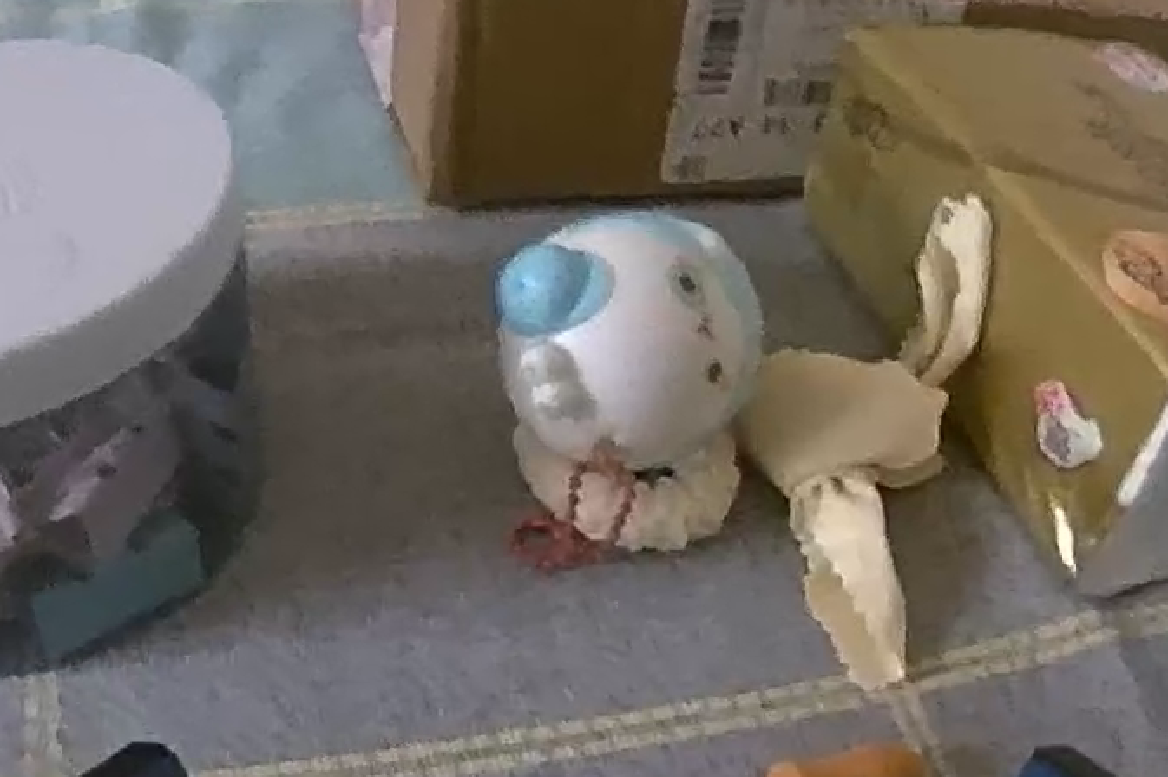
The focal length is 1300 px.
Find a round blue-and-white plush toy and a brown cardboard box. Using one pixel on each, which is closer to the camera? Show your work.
Round blue-and-white plush toy: at (632, 316), depth ≈ 20.9 cm
Brown cardboard box: at (535, 73), depth ≈ 28.8 cm
Compare the depths: 20.9 < 28.8
Closer: round blue-and-white plush toy
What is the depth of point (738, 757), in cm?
21.3
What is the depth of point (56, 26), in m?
0.363
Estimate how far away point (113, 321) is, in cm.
17.3
